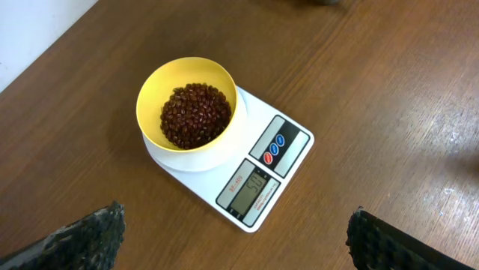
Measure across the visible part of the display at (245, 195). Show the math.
Actual size: about 5.2 cm
Edge pixels: (236, 210), (260, 176)
Size in the image = sqrt((260 - 236)^2 + (210 - 176)^2) = 42 px
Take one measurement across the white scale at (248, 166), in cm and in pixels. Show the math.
Actual size: about 15.1 cm
Edge pixels: (194, 192), (258, 99)
Size in the image = sqrt((258 - 194)^2 + (192 - 99)^2) = 113 px
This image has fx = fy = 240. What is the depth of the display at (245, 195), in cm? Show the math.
Distance = focal length * actual size / size in the image = 240 * 5.2 / 42 = 29.7 cm
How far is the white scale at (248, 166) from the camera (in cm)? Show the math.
Distance = focal length * actual size / size in the image = 240 * 15.1 / 113 = 32.1 cm
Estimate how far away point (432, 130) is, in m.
0.326
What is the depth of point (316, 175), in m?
0.322
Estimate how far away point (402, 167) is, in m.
0.315
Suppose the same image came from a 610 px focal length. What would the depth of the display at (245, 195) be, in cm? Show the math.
Distance = focal length * actual size / size in the image = 610 * 5.2 / 42 = 75.5 cm
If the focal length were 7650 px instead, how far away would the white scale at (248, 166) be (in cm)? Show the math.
Distance = focal length * actual size / size in the image = 7650 * 15.1 / 113 = 1022.3 cm
